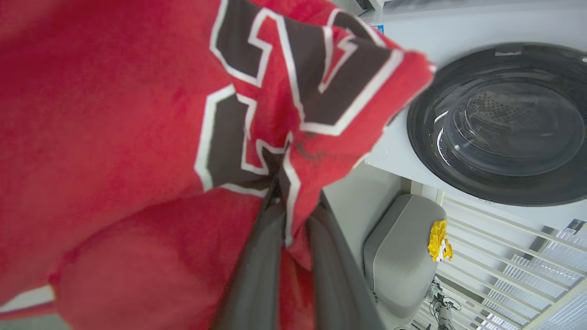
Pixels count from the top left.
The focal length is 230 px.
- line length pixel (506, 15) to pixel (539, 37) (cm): 7.9
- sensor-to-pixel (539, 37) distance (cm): 40.9
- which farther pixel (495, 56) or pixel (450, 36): pixel (450, 36)
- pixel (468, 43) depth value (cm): 47.4
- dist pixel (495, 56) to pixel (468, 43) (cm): 6.9
